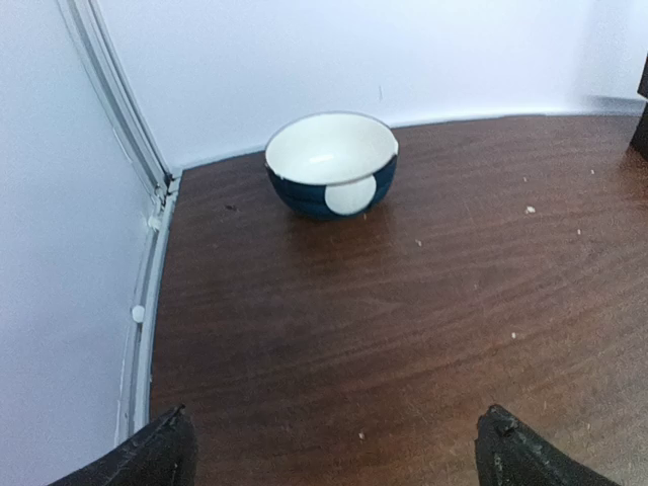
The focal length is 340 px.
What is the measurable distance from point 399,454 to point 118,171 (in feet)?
1.272

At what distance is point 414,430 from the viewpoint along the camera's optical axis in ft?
0.626

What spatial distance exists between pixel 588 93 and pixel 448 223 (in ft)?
1.352

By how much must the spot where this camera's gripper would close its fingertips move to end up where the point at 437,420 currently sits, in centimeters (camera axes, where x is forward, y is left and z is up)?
(10.0, -6.6, -5.4)

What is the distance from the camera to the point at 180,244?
0.312 meters

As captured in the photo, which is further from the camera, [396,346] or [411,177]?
[411,177]

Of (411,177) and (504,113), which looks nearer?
(411,177)

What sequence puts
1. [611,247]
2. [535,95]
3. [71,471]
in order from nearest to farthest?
[71,471] < [611,247] < [535,95]

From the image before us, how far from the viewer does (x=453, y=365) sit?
215 millimetres

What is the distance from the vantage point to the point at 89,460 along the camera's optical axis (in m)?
0.176

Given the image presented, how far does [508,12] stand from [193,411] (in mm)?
531

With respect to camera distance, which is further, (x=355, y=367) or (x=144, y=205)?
(x=144, y=205)

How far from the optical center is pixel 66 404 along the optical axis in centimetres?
17.4

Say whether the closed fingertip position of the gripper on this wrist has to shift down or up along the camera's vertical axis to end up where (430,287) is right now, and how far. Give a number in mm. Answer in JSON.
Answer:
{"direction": "up", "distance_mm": 27}

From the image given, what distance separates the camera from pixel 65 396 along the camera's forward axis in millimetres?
176

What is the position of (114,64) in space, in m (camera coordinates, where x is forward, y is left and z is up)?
(0.292, 0.247, 0.214)

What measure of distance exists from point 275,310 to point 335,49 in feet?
0.962

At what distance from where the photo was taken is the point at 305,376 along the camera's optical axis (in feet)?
0.728

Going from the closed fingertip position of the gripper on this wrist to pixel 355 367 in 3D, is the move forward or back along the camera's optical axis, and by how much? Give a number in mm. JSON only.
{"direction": "forward", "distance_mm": 130}

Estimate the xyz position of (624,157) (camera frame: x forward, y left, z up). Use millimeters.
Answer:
(346, -409, 134)

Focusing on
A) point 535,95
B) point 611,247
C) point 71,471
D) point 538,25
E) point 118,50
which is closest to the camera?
point 71,471

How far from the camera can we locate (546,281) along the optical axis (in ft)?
0.808

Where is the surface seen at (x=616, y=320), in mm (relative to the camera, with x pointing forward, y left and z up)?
(213, -236, -56)

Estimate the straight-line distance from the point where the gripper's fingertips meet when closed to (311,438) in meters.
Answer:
0.121

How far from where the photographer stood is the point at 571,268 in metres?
0.251

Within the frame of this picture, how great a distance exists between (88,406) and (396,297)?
25.6 cm

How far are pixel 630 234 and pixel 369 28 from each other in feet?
1.194
